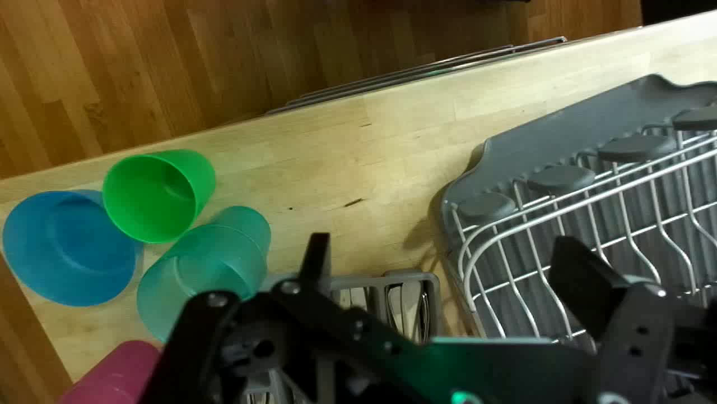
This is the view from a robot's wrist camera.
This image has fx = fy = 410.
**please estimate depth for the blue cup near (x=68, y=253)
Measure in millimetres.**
434 millimetres.

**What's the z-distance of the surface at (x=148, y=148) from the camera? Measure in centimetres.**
40.6 centimetres.

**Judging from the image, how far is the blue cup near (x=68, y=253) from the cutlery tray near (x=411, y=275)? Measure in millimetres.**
363 millimetres.

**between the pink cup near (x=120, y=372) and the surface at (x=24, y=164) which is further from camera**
The surface at (x=24, y=164).

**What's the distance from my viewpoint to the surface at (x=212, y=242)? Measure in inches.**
12.7 inches.

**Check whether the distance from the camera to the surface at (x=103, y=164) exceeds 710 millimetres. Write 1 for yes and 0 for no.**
0

